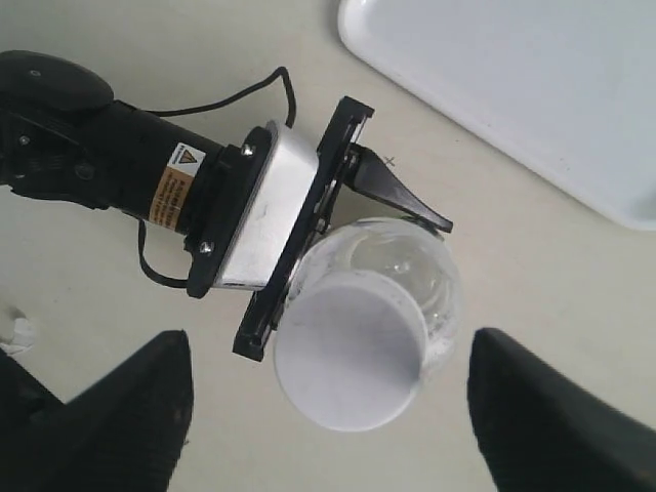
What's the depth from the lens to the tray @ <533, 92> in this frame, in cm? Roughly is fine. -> 33 centimetres
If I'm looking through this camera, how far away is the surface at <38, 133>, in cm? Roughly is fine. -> 24 centimetres
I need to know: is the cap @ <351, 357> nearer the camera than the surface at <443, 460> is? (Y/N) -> Y
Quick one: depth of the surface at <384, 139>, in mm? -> 362 millimetres
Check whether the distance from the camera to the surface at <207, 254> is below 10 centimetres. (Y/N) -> N
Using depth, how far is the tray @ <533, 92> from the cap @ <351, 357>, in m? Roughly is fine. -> 0.27 metres
